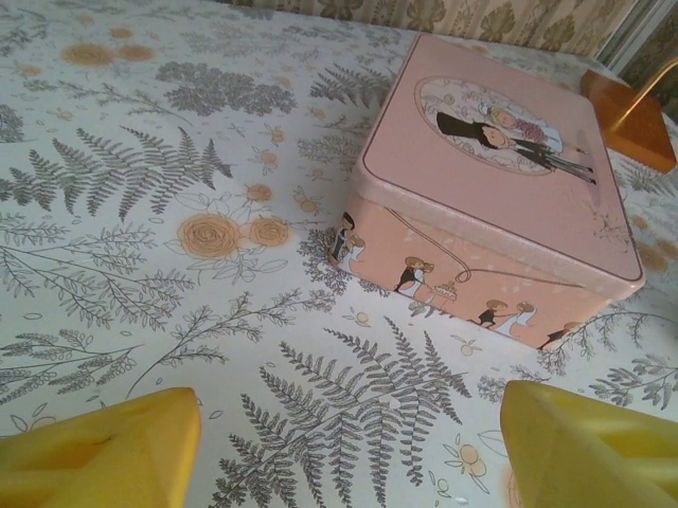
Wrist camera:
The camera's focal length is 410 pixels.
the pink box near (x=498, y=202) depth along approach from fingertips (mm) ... 162
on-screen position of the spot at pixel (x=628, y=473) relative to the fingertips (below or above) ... below
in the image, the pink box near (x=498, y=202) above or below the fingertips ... above
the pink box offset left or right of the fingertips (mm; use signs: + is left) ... -89
